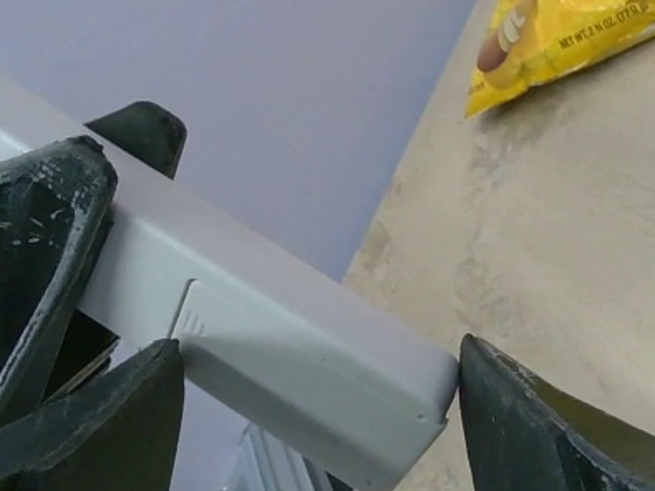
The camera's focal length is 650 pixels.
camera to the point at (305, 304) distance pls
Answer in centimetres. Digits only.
13.6

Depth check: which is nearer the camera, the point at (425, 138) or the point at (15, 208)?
point at (15, 208)

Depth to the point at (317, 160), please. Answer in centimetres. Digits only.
60.4

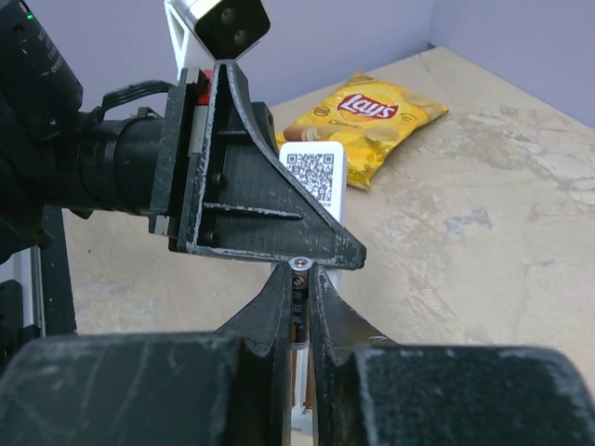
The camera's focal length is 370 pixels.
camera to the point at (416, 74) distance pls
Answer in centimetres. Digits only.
63.0

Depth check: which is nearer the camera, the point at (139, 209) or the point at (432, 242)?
point at (139, 209)

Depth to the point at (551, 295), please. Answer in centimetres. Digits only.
36.0

